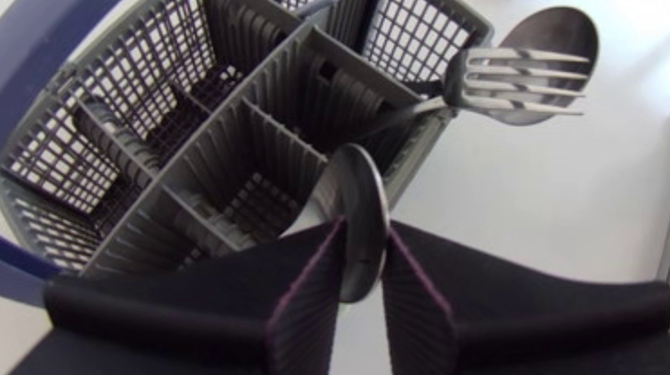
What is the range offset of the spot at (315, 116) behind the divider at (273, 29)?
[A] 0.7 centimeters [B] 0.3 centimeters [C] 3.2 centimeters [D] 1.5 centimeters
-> [C] 3.2 centimeters
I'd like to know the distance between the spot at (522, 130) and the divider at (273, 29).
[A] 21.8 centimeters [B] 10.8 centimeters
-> [A] 21.8 centimeters
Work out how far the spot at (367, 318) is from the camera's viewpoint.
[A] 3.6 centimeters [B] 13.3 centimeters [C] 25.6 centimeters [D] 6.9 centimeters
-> [C] 25.6 centimeters
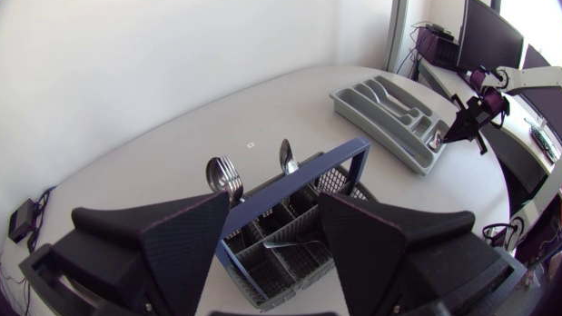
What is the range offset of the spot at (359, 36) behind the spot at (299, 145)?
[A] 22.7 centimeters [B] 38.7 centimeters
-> [B] 38.7 centimeters
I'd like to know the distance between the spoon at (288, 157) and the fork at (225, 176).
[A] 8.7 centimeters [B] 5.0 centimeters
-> [A] 8.7 centimeters
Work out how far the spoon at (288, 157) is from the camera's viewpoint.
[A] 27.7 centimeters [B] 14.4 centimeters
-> [A] 27.7 centimeters
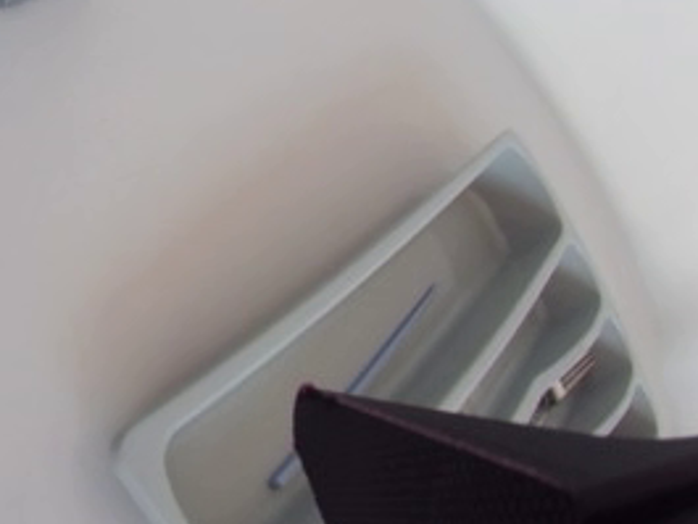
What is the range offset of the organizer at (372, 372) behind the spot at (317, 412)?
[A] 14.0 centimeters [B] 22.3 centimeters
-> [B] 22.3 centimeters
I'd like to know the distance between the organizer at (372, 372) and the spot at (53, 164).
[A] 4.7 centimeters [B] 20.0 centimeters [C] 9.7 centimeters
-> [B] 20.0 centimeters
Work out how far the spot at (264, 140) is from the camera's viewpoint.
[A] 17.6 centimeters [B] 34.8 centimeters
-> [B] 34.8 centimeters
